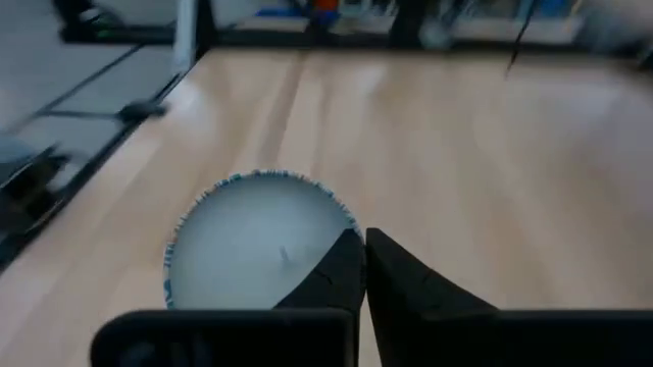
(1) How far into the scene is the small patterned candle tin located at column 255, row 240, counting from the camera? A rough figure will do. Say it as you would aloud.
Solution: Eleven centimetres.
(2) I want to know how far pixel column 537, row 156 is from the camera. A rough figure will do. Say it as you would aloud.
Solution: Thirty-seven centimetres.
(3) How far is pixel column 299, row 216 from me, looking through this camera? A rough figure will do. Say it as you would aloud.
Solution: Eleven centimetres.
(4) What is the depth value of pixel column 306, row 29? A rough figure will do. Say it as you would aloud.
Solution: Sixty-three centimetres.
(5) Which is closer to the camera if you compare pixel column 229, row 274 and pixel column 104, row 201?
Solution: Pixel column 229, row 274.
